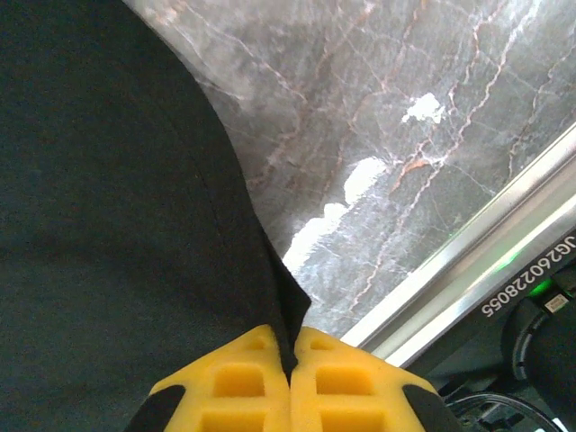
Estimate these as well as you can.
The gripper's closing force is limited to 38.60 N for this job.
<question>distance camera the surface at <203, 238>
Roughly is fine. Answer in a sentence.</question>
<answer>The distance from the camera to the surface at <203, 238> comes out to 13 cm.</answer>
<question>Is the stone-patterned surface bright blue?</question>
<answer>No, the stone-patterned surface is grey with lighter and brownish veins.</answer>
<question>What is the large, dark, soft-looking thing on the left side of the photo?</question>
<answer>It is a piece of dark fabric.</answer>
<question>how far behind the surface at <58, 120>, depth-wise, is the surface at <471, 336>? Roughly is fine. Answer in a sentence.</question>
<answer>Relative to the surface at <58, 120>, the surface at <471, 336> is further back by 4 cm.</answer>
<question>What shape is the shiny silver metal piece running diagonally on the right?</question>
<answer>It is a long, straight bar.</answer>
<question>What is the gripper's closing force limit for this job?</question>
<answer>38.60 N</answer>
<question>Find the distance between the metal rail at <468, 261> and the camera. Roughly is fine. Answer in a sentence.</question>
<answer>From the look of it, the metal rail at <468, 261> is 14 cm from the camera.</answer>
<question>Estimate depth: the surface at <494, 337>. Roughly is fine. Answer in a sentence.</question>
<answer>Relative to the camera, the surface at <494, 337> sits at a depth of 15 cm.</answer>
